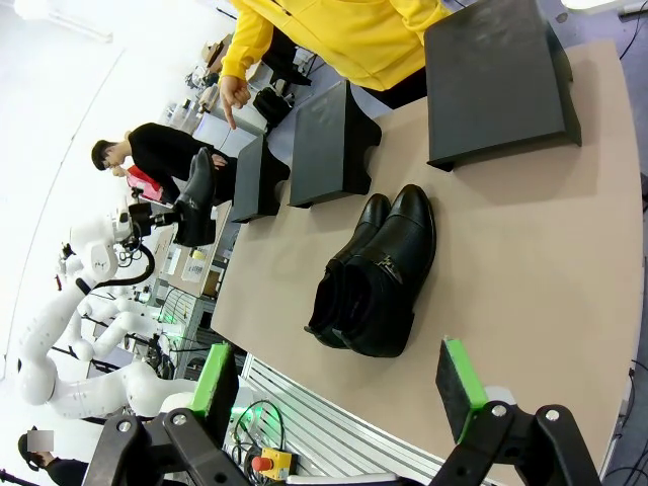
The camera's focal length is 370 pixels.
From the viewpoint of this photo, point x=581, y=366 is 298 millimeters away.
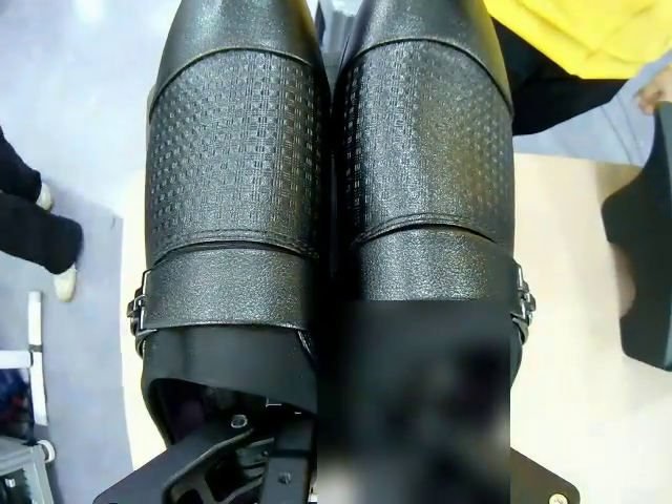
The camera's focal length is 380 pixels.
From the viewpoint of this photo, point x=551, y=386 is 297 millimeters away.
